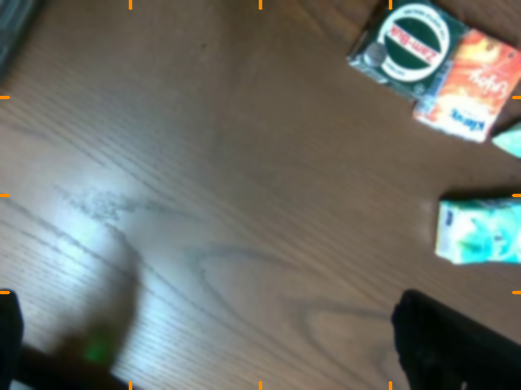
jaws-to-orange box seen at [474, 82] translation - Right 0.20m, up 0.01m and forward 0.22m
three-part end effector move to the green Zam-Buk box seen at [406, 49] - Right 0.15m, up 0.03m and forward 0.23m
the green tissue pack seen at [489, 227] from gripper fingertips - 0.33m
